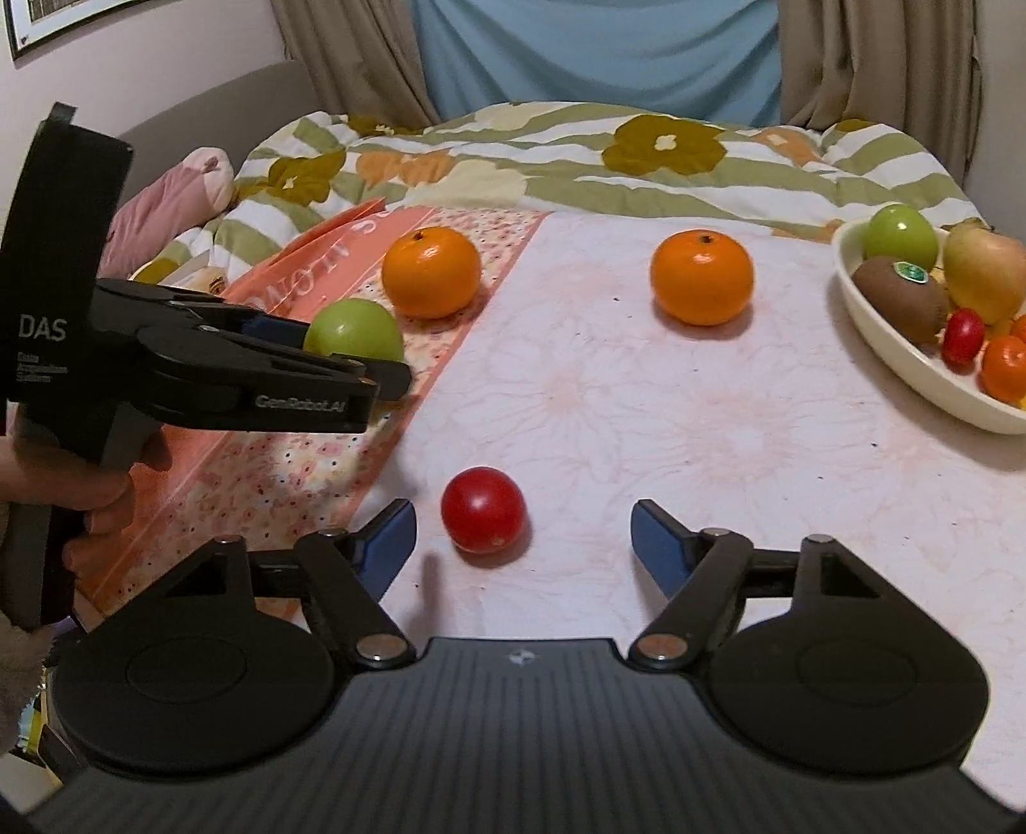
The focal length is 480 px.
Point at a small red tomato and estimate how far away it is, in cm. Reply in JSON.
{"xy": [485, 510], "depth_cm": 16.4}
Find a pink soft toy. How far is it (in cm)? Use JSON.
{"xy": [174, 199], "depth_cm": 75.8}
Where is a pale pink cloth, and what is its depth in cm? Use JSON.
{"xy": [706, 437], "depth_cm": 19.8}
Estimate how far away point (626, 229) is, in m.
0.33
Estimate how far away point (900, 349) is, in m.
0.17
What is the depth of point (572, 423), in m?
0.22
